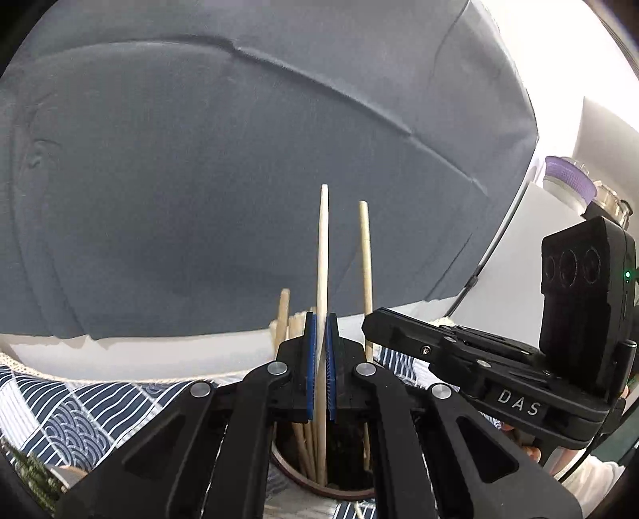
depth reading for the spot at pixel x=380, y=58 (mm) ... 171
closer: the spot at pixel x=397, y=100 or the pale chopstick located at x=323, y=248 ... pale chopstick located at x=323, y=248
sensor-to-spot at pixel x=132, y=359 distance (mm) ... 238
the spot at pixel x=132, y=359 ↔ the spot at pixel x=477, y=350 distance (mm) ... 367
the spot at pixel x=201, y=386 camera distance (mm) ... 65
